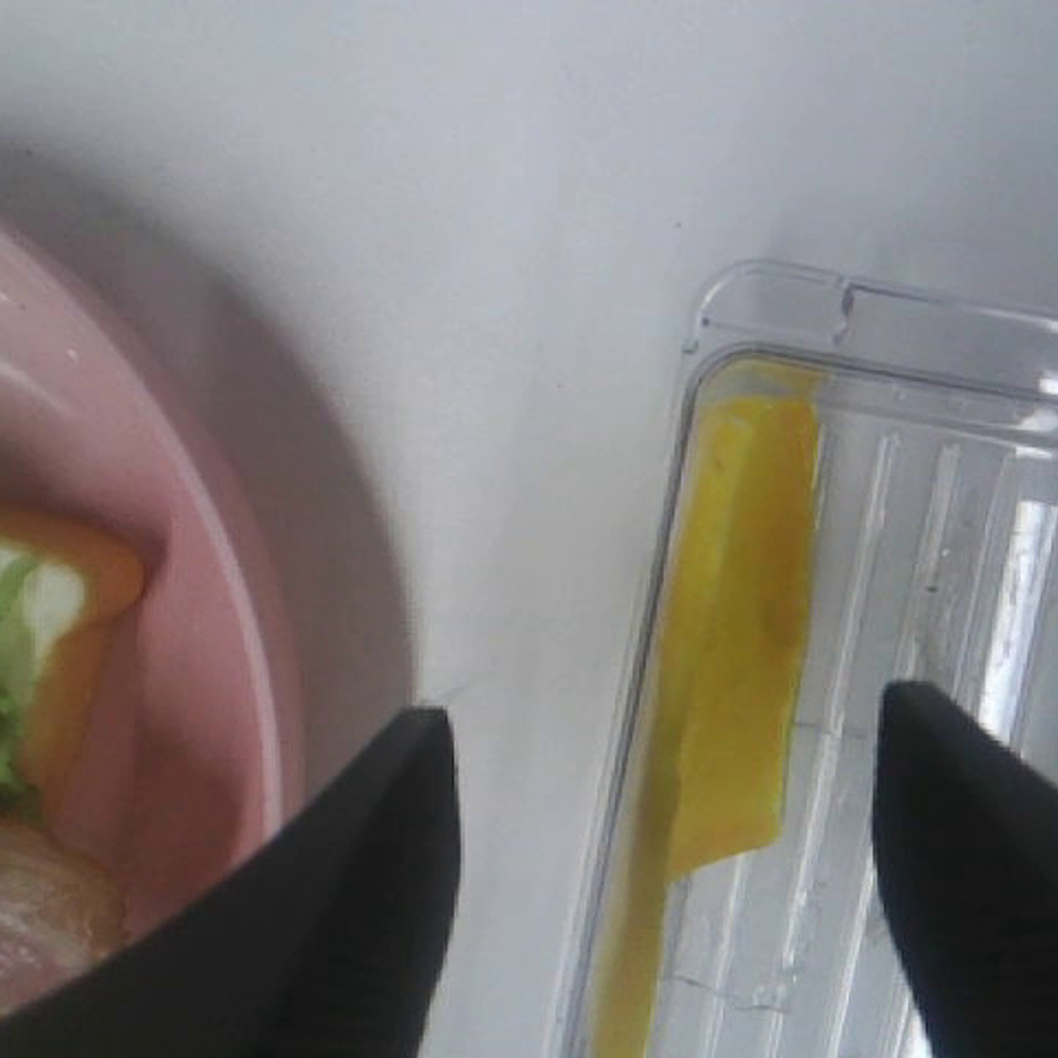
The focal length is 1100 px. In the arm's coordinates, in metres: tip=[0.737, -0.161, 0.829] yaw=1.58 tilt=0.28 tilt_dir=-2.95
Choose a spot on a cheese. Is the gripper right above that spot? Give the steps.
Cheese: pixel (732, 640)
Spot straight below the gripper: (652, 721)
Offset right in the image ≈ 0.012 m
Offset up in the image ≈ 0.003 m
Image right, in the arm's axes = (cos(yaw), sin(yaw)) = (cos(1.58), sin(1.58)) = (-0.009, 1.000)
Image up, in the arm's axes = (-sin(yaw), cos(yaw)) = (-1.000, -0.009)
Move = offset right * image right + offset up * image up = 0.012 * (-0.009, 1.000) + 0.003 * (-1.000, -0.009) = (-0.003, 0.012) m
Goal = tip + move = (0.737, -0.161) + (-0.003, 0.012) = (0.734, -0.149) m
Length of the move = sqrt((-0.003)^2 + 0.012^2) = 0.012 m
Lined up (within 0.02 m)? 0.012 < 0.02, so yes
